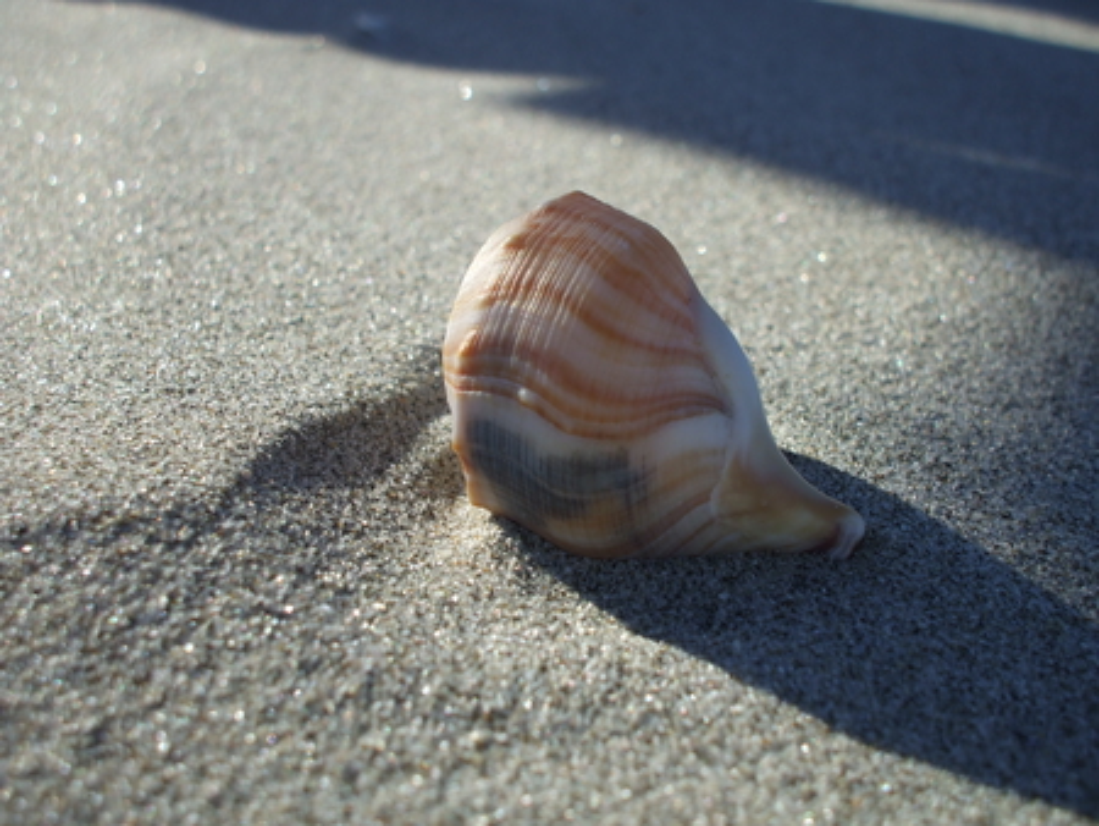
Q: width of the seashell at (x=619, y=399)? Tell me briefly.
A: About 1.7 inches, judging by the image.
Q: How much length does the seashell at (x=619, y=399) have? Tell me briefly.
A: Maybe 2.8 inches.
